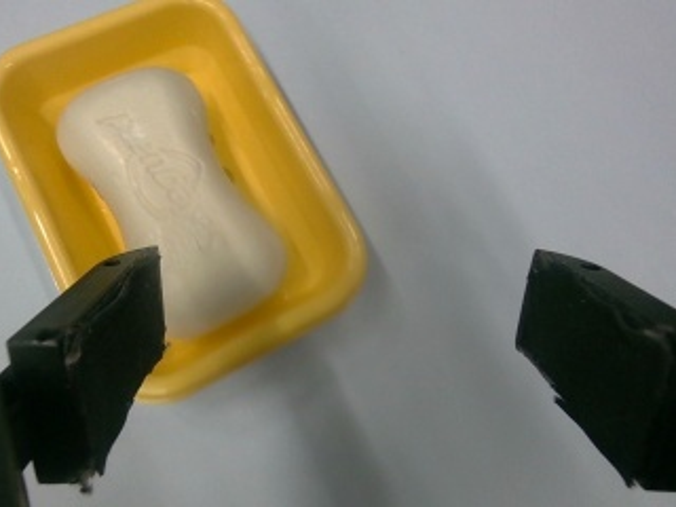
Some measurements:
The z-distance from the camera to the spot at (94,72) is 0.164 m.
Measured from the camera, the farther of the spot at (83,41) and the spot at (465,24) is the spot at (465,24).
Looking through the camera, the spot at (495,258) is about 0.202 m away.
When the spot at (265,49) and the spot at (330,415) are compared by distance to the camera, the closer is the spot at (330,415).
